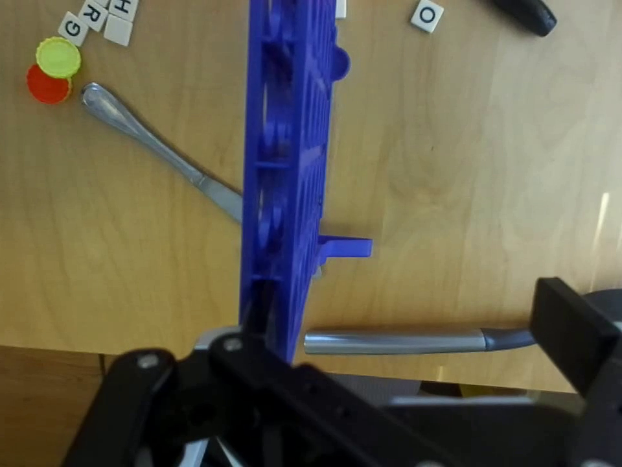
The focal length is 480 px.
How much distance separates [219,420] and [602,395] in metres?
0.083

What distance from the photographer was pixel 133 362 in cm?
10.6

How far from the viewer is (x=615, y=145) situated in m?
0.386

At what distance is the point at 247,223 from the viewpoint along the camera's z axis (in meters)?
0.151

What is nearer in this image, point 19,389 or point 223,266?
point 223,266

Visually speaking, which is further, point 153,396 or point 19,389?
point 19,389

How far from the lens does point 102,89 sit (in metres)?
0.392

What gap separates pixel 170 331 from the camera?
1.520 feet

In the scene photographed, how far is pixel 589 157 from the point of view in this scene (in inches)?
15.37

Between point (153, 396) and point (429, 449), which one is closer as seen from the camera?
point (429, 449)

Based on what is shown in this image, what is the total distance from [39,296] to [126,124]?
196 mm

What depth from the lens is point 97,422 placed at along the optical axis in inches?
3.51

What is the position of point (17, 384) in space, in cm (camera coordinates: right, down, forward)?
(-85.9, 44.4, 140.6)

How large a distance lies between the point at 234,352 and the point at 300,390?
26mm

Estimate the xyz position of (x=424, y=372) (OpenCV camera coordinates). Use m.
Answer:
(0.110, 0.136, 0.461)

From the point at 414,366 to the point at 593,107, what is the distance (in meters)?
0.274

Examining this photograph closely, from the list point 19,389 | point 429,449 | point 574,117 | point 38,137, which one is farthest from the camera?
point 19,389

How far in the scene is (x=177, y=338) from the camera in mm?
465

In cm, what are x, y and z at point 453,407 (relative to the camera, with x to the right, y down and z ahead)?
(2.9, 3.5, 9.5)

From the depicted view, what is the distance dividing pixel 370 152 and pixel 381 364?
206mm

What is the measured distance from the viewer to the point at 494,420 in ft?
0.296

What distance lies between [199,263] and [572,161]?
335mm

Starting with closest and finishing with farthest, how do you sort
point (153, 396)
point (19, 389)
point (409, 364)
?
point (153, 396)
point (409, 364)
point (19, 389)
